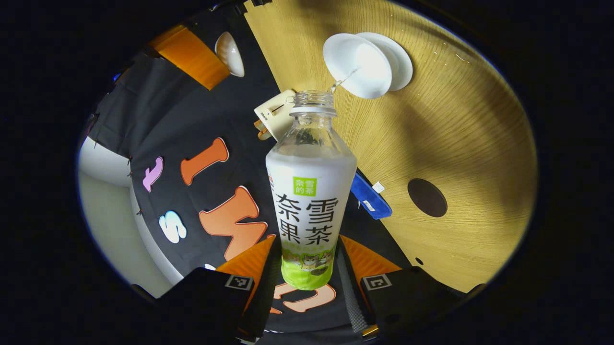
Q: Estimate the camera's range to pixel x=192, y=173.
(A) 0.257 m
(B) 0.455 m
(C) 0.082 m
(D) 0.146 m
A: B
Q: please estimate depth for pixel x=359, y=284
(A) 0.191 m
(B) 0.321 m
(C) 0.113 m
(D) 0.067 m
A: D
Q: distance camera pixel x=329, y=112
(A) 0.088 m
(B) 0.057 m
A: A
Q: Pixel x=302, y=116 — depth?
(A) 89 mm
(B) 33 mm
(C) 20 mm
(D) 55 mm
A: A
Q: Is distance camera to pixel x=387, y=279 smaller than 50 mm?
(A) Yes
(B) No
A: B
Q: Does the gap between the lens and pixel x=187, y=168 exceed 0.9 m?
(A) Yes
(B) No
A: B
